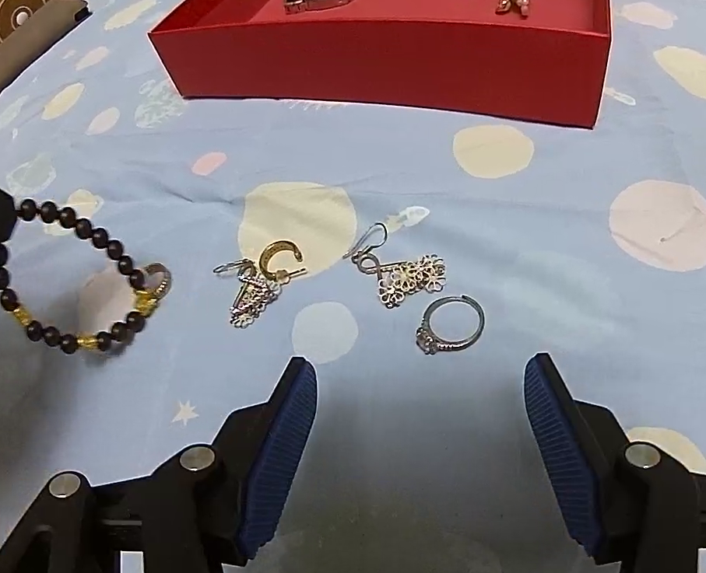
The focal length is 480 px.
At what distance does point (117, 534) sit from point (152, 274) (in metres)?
0.146

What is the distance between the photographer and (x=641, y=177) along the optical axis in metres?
0.166

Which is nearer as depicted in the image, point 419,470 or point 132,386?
point 419,470

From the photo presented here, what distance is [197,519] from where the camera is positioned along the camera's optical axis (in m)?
0.069

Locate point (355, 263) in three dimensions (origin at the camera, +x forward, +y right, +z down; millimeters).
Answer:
(178, 1, -9)

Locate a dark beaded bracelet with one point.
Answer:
[82, 278]

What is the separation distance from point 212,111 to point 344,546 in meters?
0.228

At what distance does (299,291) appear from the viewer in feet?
0.586

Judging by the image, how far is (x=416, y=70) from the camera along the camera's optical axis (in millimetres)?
192

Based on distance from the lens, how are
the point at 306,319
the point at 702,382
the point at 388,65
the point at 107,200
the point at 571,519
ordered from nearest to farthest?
the point at 571,519 < the point at 702,382 < the point at 306,319 < the point at 388,65 < the point at 107,200

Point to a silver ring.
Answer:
(452, 325)

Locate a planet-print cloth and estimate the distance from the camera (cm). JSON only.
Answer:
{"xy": [690, 139], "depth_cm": 16.9}

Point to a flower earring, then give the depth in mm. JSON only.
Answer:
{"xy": [405, 271], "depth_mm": 171}

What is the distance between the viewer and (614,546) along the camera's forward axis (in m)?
0.061

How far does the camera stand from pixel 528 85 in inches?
6.94

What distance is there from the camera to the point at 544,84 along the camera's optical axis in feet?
0.567

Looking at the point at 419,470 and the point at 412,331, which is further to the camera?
the point at 412,331

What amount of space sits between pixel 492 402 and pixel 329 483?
0.056 m

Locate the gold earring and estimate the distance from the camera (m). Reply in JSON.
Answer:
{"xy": [260, 282], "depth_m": 0.184}

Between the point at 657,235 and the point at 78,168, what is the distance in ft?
1.033

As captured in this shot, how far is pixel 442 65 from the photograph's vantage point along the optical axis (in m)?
0.185

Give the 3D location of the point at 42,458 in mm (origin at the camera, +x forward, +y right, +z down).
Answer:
(167, -137, 77)

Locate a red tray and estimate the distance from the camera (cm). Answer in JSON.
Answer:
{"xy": [386, 75], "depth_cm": 20.1}
